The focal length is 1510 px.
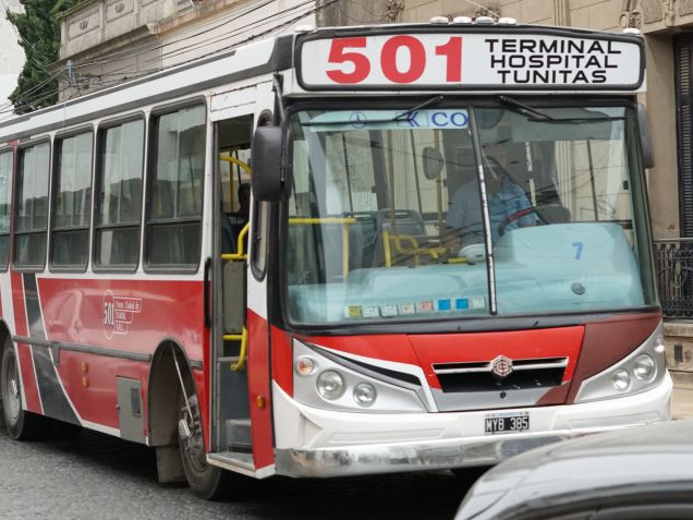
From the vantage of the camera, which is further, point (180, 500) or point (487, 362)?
point (180, 500)

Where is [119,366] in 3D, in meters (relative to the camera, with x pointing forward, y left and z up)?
(11.17, 1.68, -0.79)

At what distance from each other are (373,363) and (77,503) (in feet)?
10.2

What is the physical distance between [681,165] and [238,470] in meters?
11.1

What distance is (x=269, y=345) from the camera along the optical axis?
857 cm

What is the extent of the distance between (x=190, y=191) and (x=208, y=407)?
1494 mm

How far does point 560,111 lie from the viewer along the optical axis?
29.5 feet

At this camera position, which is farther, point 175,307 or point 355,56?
point 175,307

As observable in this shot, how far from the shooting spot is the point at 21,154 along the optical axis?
13.9 meters

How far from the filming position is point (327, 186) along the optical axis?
332 inches

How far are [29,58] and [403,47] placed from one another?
39.8 m

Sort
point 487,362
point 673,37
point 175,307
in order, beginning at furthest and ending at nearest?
point 673,37 > point 175,307 > point 487,362

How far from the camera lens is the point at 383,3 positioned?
80.9ft

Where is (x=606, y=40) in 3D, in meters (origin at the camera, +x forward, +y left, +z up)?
(9.16, -1.58, 1.33)

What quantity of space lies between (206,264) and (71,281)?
2.85 m

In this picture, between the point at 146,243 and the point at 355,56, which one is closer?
the point at 355,56

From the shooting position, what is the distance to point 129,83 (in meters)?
11.0

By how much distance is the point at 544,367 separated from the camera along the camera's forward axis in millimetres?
8526

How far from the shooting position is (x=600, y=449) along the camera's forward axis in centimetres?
320

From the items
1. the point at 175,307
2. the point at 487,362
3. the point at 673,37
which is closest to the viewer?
the point at 487,362

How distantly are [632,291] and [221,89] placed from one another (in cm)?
283

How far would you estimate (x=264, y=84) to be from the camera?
8.79m

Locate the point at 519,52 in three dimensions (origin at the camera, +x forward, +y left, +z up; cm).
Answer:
(892, -102, 122)
